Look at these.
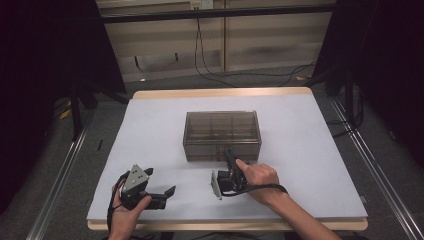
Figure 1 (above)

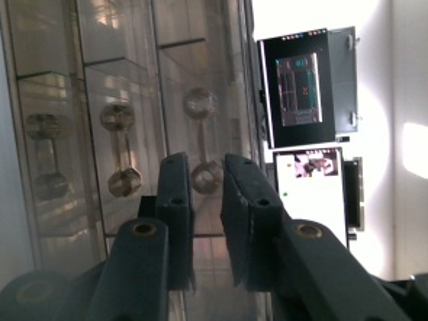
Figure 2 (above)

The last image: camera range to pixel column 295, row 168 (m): 1.87
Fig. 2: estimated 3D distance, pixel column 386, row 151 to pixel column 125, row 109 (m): 4.10
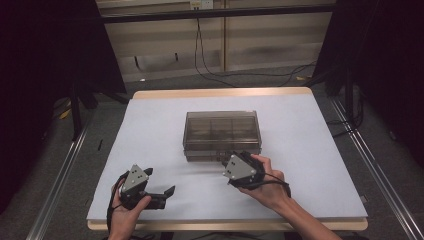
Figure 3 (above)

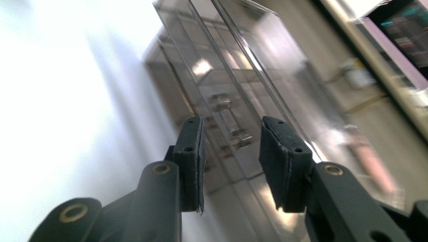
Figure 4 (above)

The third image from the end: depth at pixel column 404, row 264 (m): 3.68
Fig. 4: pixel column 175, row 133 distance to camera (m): 0.21
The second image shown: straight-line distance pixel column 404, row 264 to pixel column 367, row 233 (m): 0.46
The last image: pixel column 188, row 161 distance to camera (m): 0.08
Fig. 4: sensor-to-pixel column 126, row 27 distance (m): 0.25
